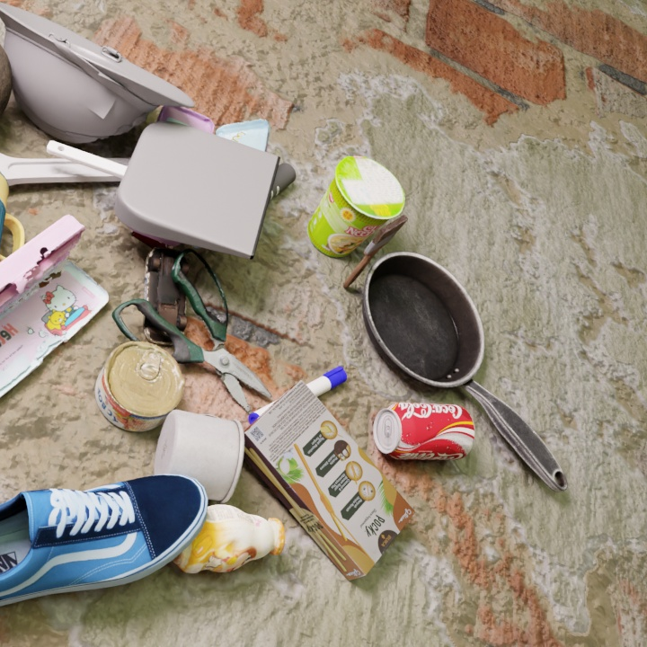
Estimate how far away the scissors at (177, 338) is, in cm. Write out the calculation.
Edges: (148, 298), (249, 412)
Physical span across the view: about 16.8 cm
Span in the image = sqrt((249 - 148)^2 + (412 - 298)^2) = 152 px
Focal length: about 820 px
Distance = focal length * physical span / span in the image = 820 * 16.8 / 152 = 90.6 cm
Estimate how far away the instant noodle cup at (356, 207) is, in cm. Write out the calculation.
Edges: (376, 161), (329, 256)
Physical span across the view: about 13.7 cm
Span in the image = sqrt((376 - 329)^2 + (256 - 161)^2) = 106 px
Distance = focal length * physical span / span in the image = 820 * 13.7 / 106 = 106.0 cm
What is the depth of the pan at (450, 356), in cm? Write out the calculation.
Edges: (403, 252), (556, 491)
Physical span across the view: about 35.4 cm
Span in the image = sqrt((556 - 403)^2 + (491 - 252)^2) = 284 px
Distance = focal length * physical span / span in the image = 820 * 35.4 / 284 = 102.2 cm
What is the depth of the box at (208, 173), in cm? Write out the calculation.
Edges: (126, 170), (278, 193)
Physical span across the view: about 18.4 cm
Span in the image = sqrt((278 - 126)^2 + (193 - 170)^2) = 154 px
Distance = focal length * physical span / span in the image = 820 * 18.4 / 154 = 98.0 cm
